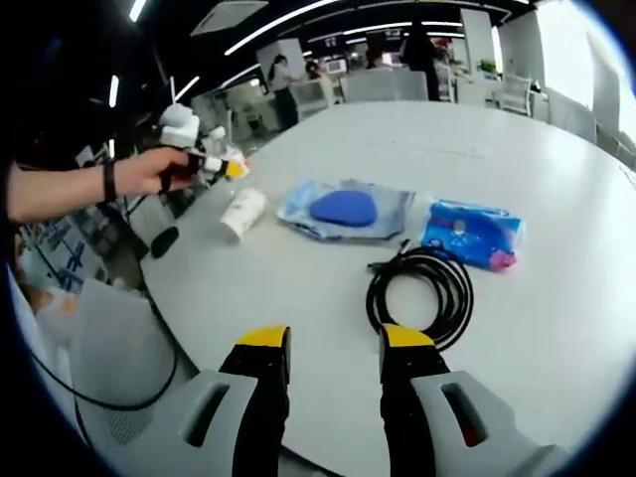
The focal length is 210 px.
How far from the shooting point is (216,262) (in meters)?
0.322

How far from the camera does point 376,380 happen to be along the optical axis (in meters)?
0.152

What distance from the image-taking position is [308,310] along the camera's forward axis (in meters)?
0.223

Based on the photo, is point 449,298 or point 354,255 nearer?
point 449,298

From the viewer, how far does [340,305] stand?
0.218m

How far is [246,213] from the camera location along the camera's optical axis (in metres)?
0.322

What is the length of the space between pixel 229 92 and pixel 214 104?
1.444 ft

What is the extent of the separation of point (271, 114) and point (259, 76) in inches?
40.62

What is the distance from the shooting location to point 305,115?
2.453 m

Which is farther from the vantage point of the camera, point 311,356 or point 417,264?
point 417,264

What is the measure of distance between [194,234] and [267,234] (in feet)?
0.725

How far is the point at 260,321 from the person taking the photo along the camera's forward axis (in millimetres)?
225

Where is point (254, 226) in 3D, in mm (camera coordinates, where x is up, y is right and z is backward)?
(13, -131, -364)

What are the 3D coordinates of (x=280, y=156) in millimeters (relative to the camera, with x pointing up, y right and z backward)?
(231, -141, -593)

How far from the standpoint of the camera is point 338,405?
0.463 feet

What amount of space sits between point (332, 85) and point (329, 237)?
2665 millimetres

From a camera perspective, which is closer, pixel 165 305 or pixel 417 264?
pixel 417 264
